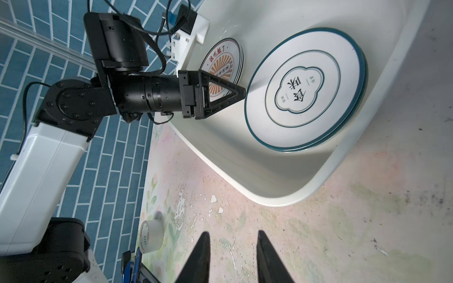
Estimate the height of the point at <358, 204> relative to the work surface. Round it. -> Its height is 0.00 m.
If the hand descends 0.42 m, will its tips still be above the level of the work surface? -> No.
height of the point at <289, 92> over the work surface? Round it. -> It's 0.02 m up.
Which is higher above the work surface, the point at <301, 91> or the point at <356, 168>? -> It's the point at <301, 91>.
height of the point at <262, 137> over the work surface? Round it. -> Its height is 0.03 m.
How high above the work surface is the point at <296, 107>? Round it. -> Its height is 0.02 m.
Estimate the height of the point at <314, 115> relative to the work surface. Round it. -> It's 0.02 m up.
